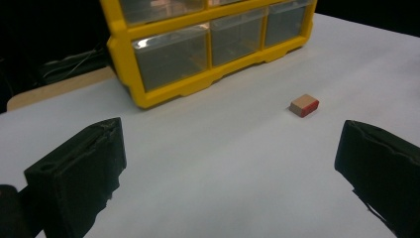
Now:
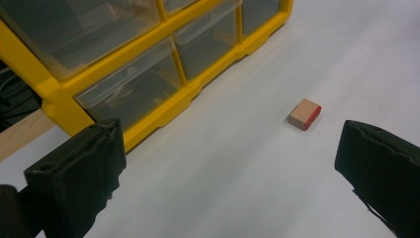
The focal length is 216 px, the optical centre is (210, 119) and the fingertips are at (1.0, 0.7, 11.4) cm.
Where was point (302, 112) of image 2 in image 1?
[302, 102]
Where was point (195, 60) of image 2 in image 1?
[222, 51]
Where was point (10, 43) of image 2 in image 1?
out of view
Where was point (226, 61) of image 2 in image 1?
[246, 61]
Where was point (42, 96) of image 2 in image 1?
[112, 30]
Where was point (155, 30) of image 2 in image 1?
[198, 13]
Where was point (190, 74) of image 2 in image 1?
[215, 62]
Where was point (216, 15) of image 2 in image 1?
[246, 17]
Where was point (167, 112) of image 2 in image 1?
[190, 85]
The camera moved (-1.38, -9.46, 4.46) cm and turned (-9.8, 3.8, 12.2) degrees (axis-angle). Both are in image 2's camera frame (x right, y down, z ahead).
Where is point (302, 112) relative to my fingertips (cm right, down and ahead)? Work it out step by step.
Match in image 1: (302, 102)
Lens distortion: small
With the camera's turn undone = (302, 102) rotated by (9.8, -3.8, -12.2) degrees = (279, 47)
Disparity in y = 47 − 112 = -65 px
Pixels from centre = 47 − 119 = -72 px
Depth = (focal length × move down − pixels from centre × move ahead) / disparity = (216 × (-9.46) − (-72) × 4.46) / (-65) = (-2043.36 − (-321.12)) / (-65) = -1722.24 / (-65) = 26.5 cm
Right of the camera = (x − centre x) × depth / focal length = (302 − 210) × 26.5 / 216 = 11.3 cm
Down from the camera = (y − centre y) × depth / focal length = (112 − 119) × 26.5 / 216 = -0.9 cm
Offset = (right, down, depth) − fingertips = (11.3, -0.9, 26.5) − (1.0, 0.7, 11.4) = (10.3, -1.6, 15.1) cm
Would closing now pinch that exact spot? no
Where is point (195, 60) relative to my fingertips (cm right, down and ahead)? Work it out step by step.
Match in image 1: (222, 51)
Lens distortion: small
With the camera's turn undone = (222, 51) rotated by (9.8, -3.8, -12.2) degrees = (188, 8)
Disparity in y = 8 − 60 = -52 px
Pixels from centre = 8 − 119 = -111 px
Depth = (focal length × move down − pixels from centre × move ahead) / disparity = (216 × (-9.46) − (-111) × 4.46) / (-52) = (-2043.36 − (-495.06)) / (-52) = -1548.3 / (-52) = 29.8 cm
Right of the camera = (x − centre x) × depth / focal length = (195 − 210) × 29.8 / 216 = -2.1 cm
Down from the camera = (y − centre y) × depth / focal length = (60 − 119) × 29.8 / 216 = -8.1 cm
Offset = (right, down, depth) − fingertips = (-2.1, -8.1, 29.8) − (1.0, 0.7, 11.4) = (-3.1, -8.8, 18.4) cm
Would closing now pinch that exact spot? no
